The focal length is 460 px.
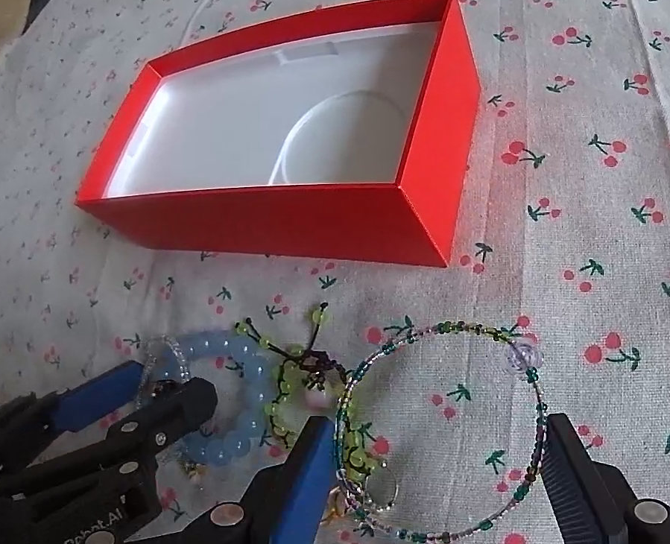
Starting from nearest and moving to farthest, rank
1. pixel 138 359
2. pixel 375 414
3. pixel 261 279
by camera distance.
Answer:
pixel 375 414 → pixel 261 279 → pixel 138 359

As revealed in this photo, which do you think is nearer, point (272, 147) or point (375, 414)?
point (375, 414)

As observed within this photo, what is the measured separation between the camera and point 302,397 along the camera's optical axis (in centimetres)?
17.5

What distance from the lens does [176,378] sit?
0.685 ft

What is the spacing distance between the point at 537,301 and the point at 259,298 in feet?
0.379

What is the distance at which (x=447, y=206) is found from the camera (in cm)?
15.9

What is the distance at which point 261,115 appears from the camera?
195 millimetres

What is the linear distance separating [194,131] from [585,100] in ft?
0.593

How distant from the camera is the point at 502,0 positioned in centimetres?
19.9

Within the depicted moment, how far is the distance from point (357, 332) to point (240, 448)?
0.070 meters

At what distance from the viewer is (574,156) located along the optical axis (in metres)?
0.158

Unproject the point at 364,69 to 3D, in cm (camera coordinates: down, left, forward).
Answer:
(-8.2, -0.8, 17.4)

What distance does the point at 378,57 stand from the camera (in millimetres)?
172

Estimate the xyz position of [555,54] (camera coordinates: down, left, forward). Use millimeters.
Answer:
(-106, -97, 180)

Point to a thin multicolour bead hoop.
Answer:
(475, 499)

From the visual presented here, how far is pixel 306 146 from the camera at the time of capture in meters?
0.177

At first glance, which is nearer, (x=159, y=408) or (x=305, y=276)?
(x=159, y=408)

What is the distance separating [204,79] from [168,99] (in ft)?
0.091
